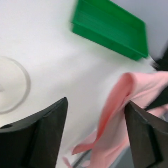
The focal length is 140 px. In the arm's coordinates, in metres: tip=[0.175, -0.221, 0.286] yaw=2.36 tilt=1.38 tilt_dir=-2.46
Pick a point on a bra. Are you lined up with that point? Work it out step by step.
Bra: at (112, 119)
Going straight down, the gripper lands at: (48, 132)
Error right in the image ≈ 0.012 m
Error up in the image ≈ -0.021 m, ignoring height (the point only appears above the landing spot because of the viewpoint)
Image right, in the arm's axes = (cos(yaw), sin(yaw)) = (cos(2.36), sin(2.36)) = (-0.710, 0.704)
Image up, in the arm's axes = (-sin(yaw), cos(yaw)) = (-0.704, -0.710)
Move = error right · image right + error up · image up = 0.012 · (-0.710, 0.704) + (-0.021) · (-0.704, -0.710) = (0.006, 0.023) m
Goal = tip + move = (0.175, -0.221) + (0.006, 0.023) = (0.181, -0.198) m
Length of the move = √(0.006² + 0.023²) = 0.024 m
Lined up (within 0.02 m)? 0.024 ≥ 0.02, so no
